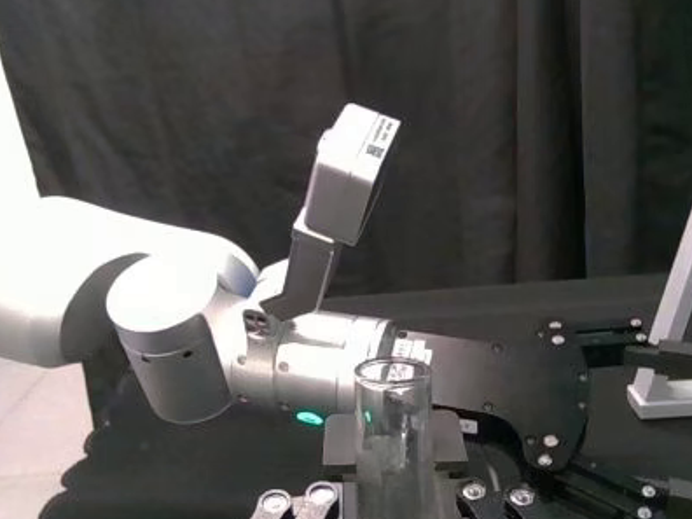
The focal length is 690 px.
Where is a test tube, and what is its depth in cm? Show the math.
Position in the image: (392, 434)
Opposite edges: (357, 467), (434, 464)
Size in pixels = sqrt((434 - 357)**2 + (467 - 464)**2) = 77 px
True size ~ 1.6 cm
Distance from the camera = focal length * true size / size in pixels = 690 * 1.6 / 77 = 14.3 cm
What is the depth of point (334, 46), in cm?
117.0
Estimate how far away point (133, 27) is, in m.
1.237
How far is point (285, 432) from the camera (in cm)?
51.3
